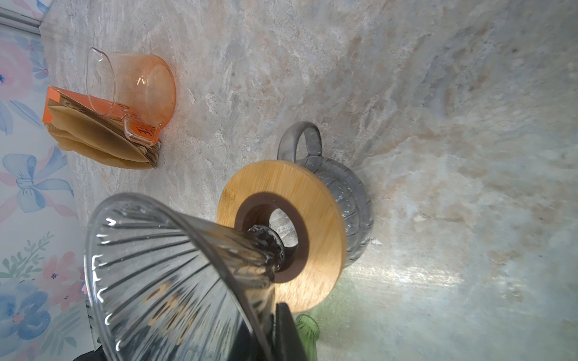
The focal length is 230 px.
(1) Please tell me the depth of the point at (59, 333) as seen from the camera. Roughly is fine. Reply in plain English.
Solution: The camera sees the point at (59, 333) at a depth of 56 centimetres.
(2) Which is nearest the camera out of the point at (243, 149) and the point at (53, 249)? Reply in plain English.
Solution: Of the point at (243, 149) and the point at (53, 249), the camera is closer to the point at (243, 149).
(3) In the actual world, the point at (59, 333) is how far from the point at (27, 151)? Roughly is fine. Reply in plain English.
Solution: Measured point to point, the point at (59, 333) and the point at (27, 151) are 47 centimetres apart.
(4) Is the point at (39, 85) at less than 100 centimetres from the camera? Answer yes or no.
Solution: yes
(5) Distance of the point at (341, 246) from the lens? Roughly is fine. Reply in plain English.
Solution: In this image, the depth of the point at (341, 246) is roughly 14 centimetres.
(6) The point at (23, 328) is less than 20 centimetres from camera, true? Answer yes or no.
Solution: no
